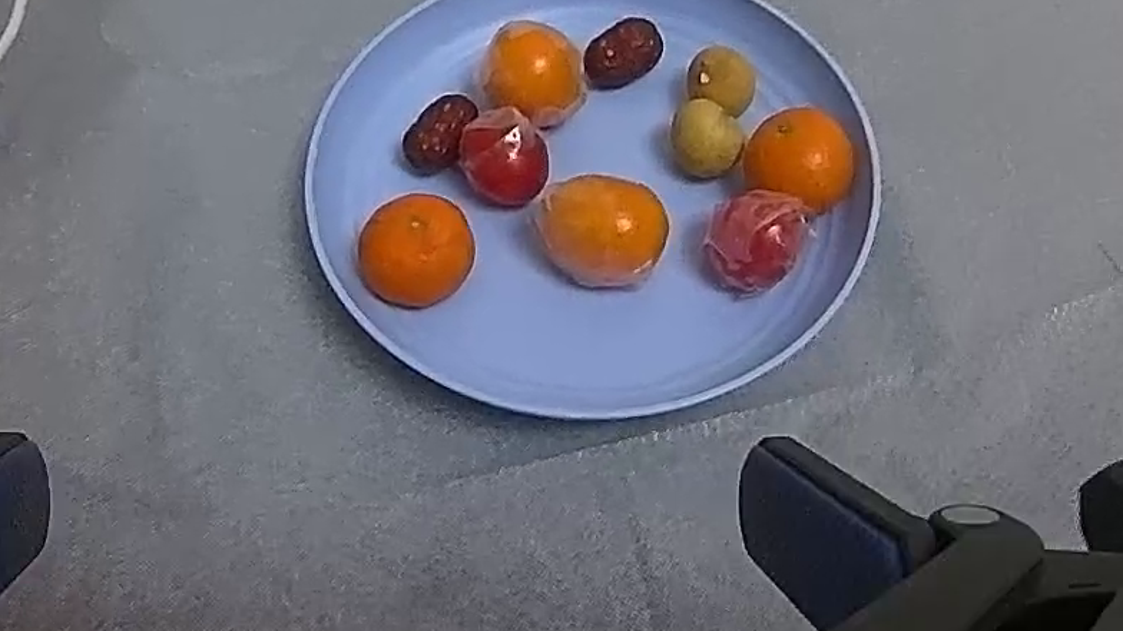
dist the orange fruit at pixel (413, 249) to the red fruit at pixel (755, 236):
4 inches.
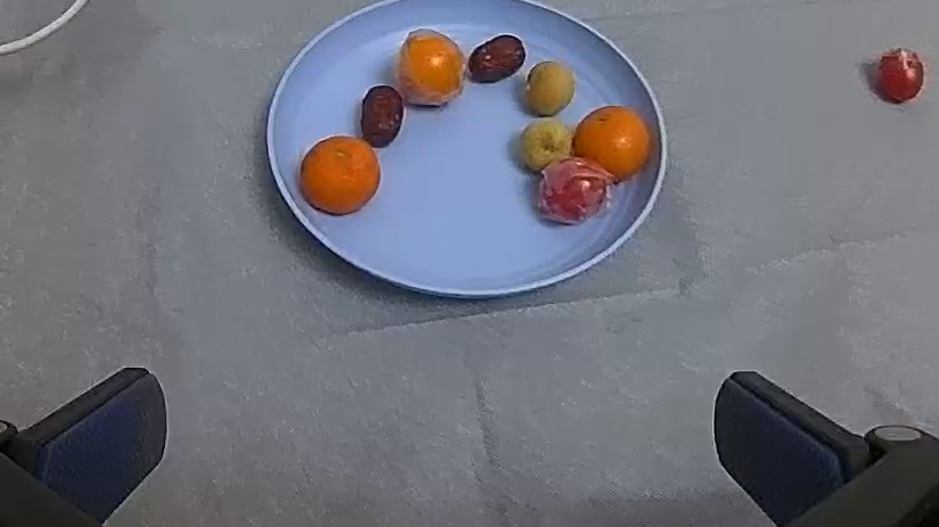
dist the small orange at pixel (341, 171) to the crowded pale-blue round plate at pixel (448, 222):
2 inches.
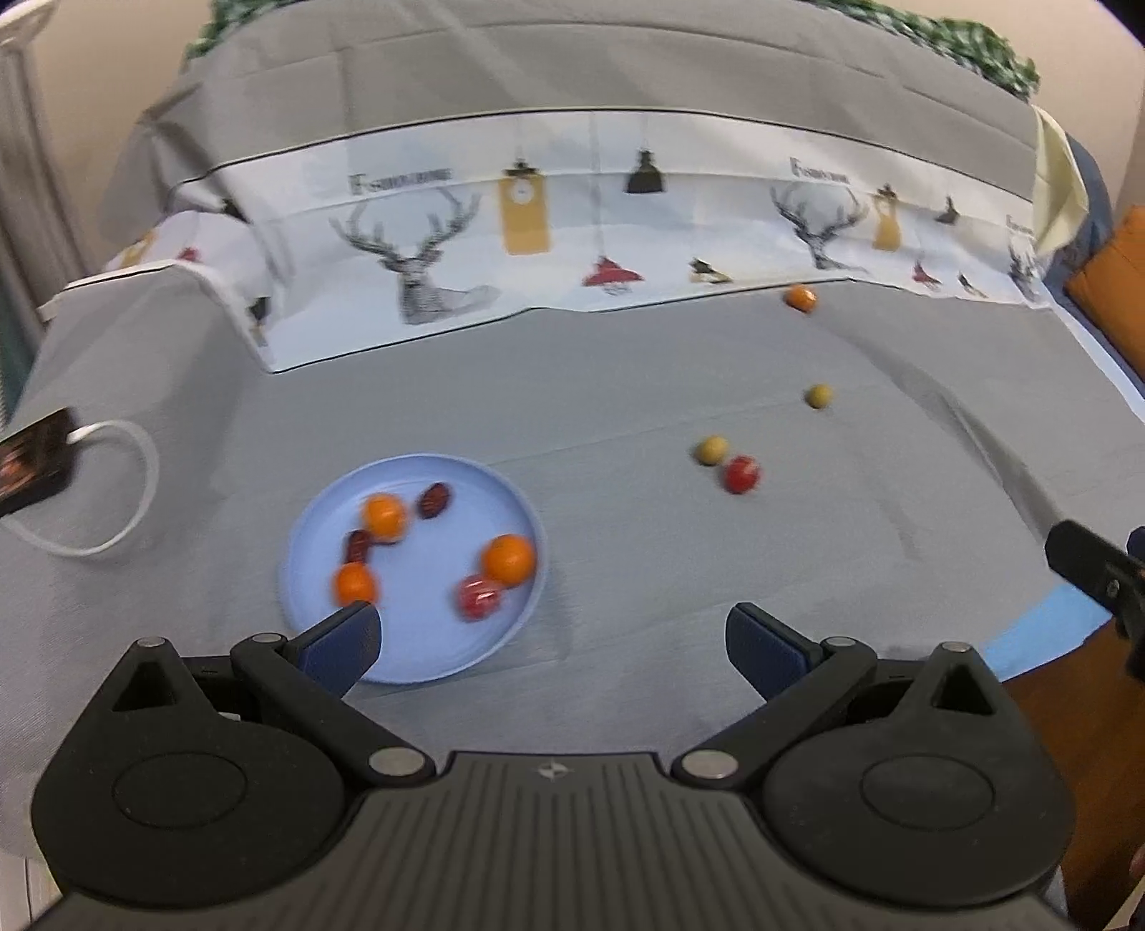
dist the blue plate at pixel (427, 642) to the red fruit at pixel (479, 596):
2 inches.
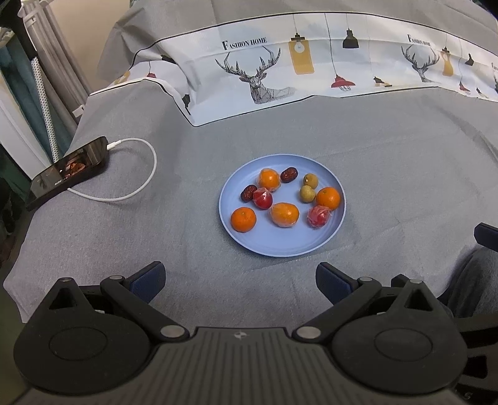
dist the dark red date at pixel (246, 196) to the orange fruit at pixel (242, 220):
2 inches.
